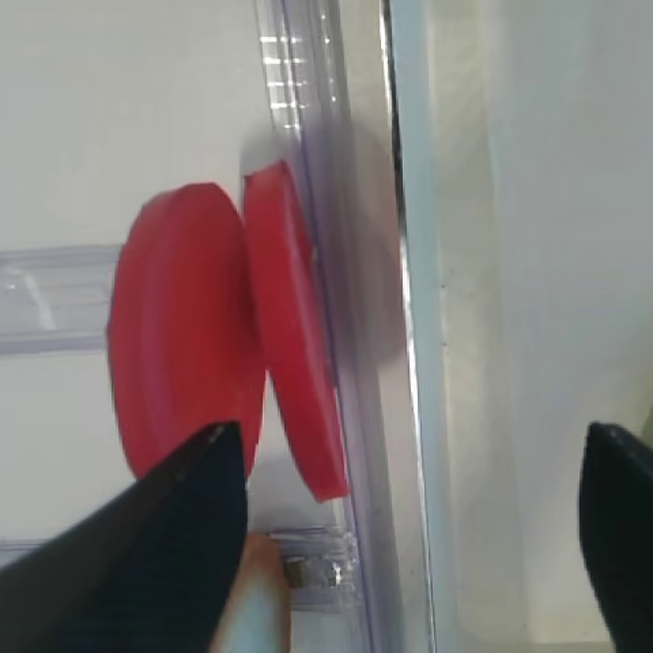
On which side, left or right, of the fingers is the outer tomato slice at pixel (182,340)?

left

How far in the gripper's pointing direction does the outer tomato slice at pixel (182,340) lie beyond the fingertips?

~23 millimetres

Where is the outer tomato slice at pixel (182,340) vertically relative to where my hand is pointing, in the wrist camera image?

11 millimetres up

